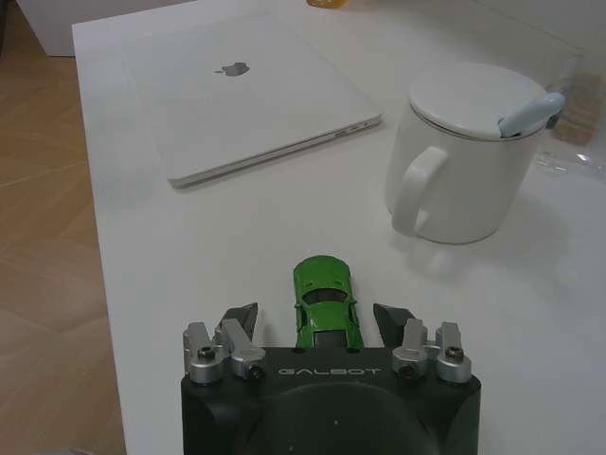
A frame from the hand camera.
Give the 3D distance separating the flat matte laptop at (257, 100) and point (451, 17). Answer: 0.343 m
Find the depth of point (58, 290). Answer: 1.181 m
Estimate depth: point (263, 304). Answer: 0.245 m
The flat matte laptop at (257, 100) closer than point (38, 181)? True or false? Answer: true
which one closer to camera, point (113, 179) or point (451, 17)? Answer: point (113, 179)
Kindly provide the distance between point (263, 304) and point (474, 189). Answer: 0.153 m
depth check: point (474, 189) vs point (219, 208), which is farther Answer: point (219, 208)
